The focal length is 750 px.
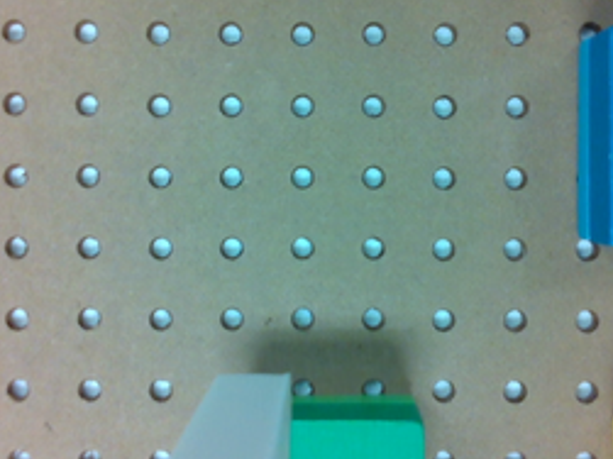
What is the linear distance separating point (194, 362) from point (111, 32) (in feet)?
0.387

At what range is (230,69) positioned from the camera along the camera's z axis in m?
0.260

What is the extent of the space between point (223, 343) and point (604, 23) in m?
0.172

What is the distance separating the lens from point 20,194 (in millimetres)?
264

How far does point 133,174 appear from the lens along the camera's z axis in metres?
0.262

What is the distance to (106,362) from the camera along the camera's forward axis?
26.6cm

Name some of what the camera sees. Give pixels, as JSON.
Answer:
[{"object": "green block", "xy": [352, 450]}]

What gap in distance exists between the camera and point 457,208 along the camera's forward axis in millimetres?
260

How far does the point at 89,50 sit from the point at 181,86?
0.112 ft

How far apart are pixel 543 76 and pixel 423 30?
0.146ft

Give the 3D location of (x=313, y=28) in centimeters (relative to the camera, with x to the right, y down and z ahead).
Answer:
(0.3, -7.0, 25.8)

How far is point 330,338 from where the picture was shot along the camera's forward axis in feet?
0.255

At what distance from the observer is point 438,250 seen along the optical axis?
32mm

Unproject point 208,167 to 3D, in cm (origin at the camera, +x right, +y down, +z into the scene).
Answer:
(-3.4, -2.2, 26.1)

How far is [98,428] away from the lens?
267 mm
